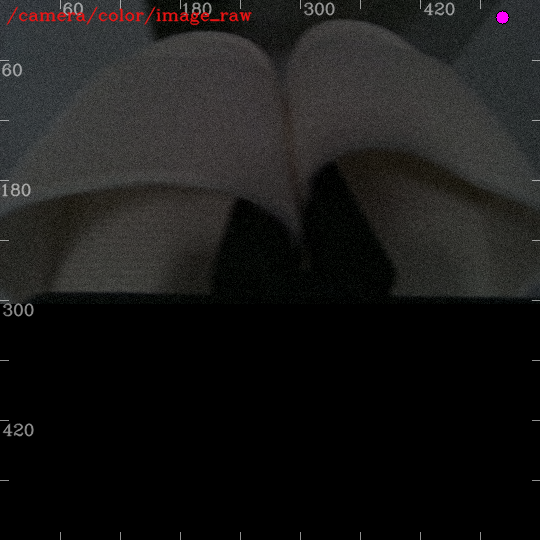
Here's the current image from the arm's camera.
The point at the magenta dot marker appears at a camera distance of 23.1 centimetres.
